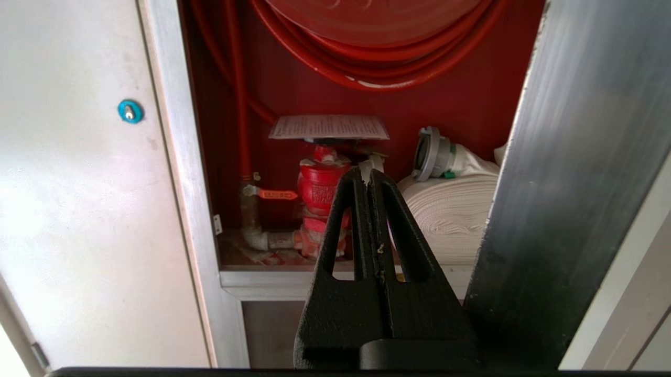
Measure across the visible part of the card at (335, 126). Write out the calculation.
Actual size ≈ 19.4 cm
Edge pixels: (273, 126), (384, 127)
Size in the image = sqrt((384 - 273)^2 + (127 - 126)^2) = 111 px
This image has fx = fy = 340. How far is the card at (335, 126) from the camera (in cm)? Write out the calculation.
Distance = focal length * actual size / size in the image = 340 * 19.4 / 111 = 59.4 cm
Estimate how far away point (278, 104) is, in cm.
66.6
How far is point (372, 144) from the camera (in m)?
0.701
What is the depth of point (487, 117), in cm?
68.5
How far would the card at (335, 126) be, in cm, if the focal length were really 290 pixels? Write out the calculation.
Distance = focal length * actual size / size in the image = 290 * 19.4 / 111 = 50.7 cm
